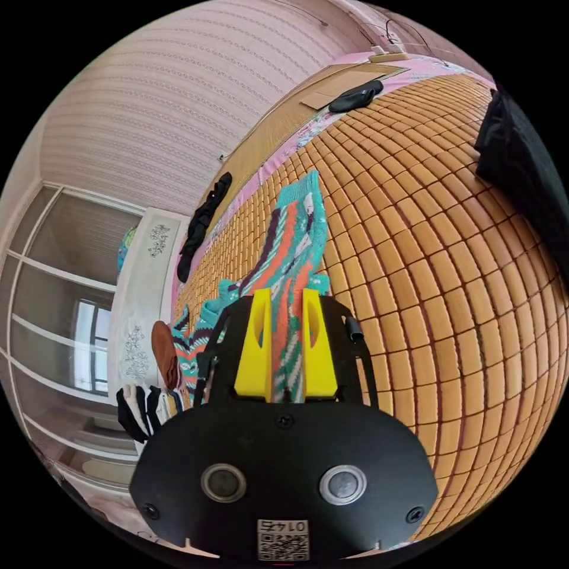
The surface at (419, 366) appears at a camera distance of 5 inches.
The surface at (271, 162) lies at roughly 17 inches from the camera.
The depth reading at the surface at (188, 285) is 33 inches.
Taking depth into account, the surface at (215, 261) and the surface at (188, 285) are 16 inches apart.
